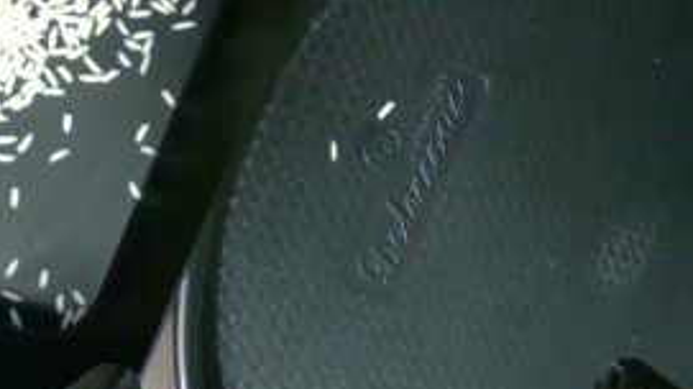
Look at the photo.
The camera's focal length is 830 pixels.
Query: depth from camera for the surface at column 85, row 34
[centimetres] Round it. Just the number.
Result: 23
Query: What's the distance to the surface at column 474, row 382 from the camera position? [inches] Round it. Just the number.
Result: 13
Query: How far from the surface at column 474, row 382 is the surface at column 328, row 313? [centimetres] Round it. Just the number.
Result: 7
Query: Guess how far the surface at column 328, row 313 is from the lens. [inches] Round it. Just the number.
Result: 12
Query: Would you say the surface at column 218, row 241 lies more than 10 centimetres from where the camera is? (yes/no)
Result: Yes
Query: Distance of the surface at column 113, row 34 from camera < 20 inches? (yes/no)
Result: Yes
